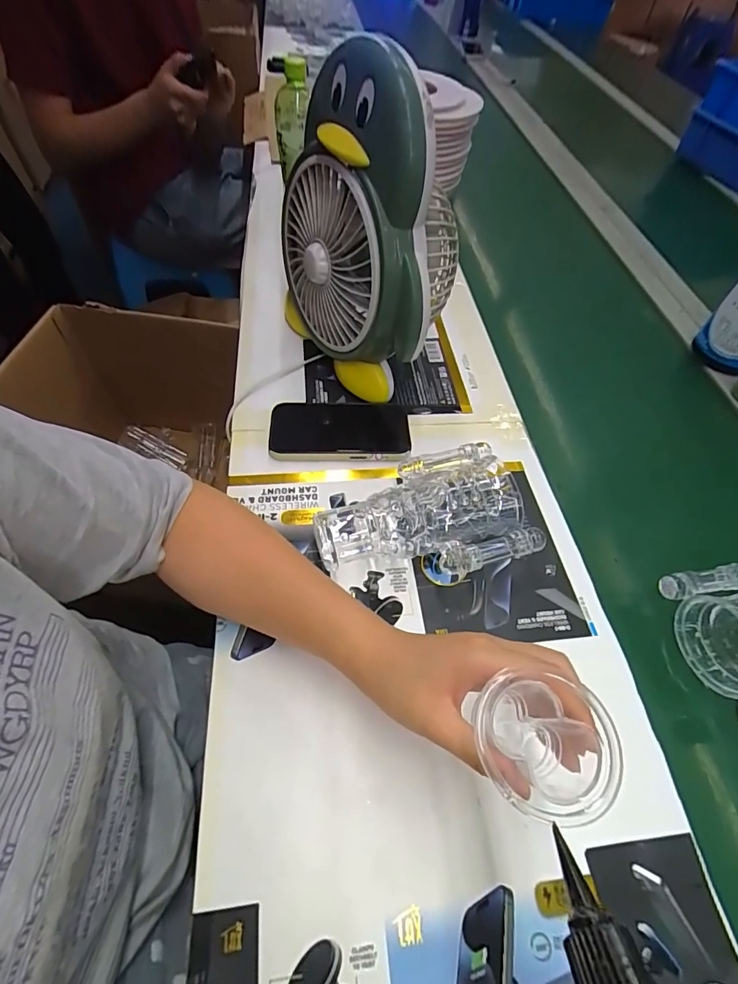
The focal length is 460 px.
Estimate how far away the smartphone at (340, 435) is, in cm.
50.9
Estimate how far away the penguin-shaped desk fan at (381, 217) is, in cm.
48.5
